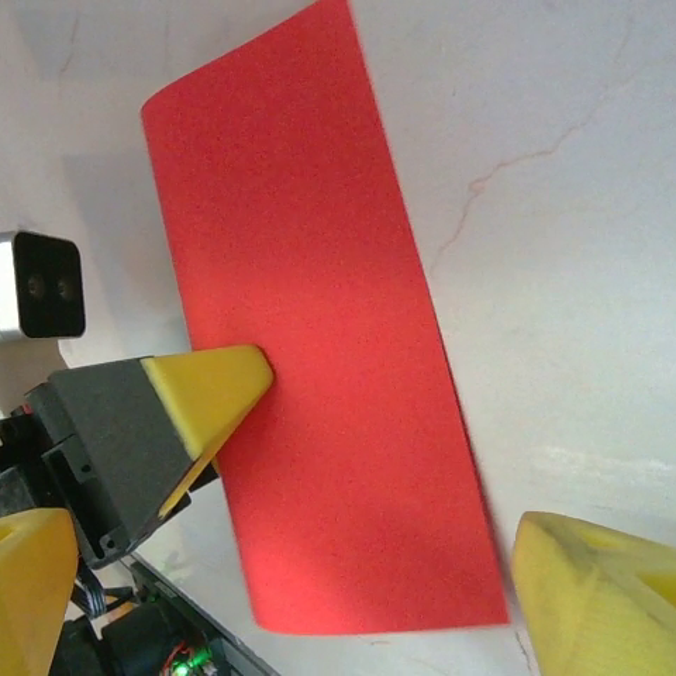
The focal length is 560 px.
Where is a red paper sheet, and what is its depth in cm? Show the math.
Position in the image: (351, 479)
Edges: (244, 46), (386, 631)
Size in pixels = √((386 − 244)² + (631 − 46)²) = 602 px
Physical size ≈ 20.7 cm
Depth = focal length × physical size / size in pixels = 560 × 20.7 / 602 = 19.3 cm
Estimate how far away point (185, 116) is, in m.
0.22
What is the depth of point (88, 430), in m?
0.17
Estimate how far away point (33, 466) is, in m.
0.18
